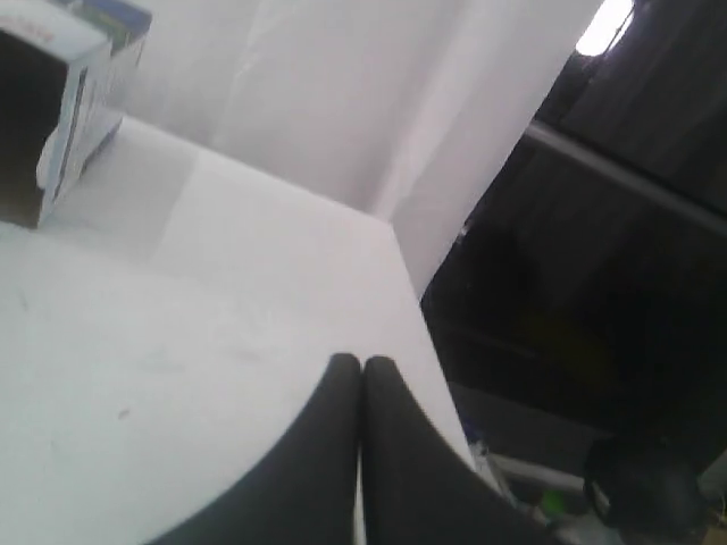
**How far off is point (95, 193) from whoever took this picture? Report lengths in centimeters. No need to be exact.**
That's 55 centimeters.

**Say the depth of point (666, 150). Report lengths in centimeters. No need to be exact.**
213 centimeters.

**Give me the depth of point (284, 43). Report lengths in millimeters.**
The depth is 791 millimeters.

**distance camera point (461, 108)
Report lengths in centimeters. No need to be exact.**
Maybe 89 centimeters.

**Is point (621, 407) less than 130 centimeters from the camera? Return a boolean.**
false

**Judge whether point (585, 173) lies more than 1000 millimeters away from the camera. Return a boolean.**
true

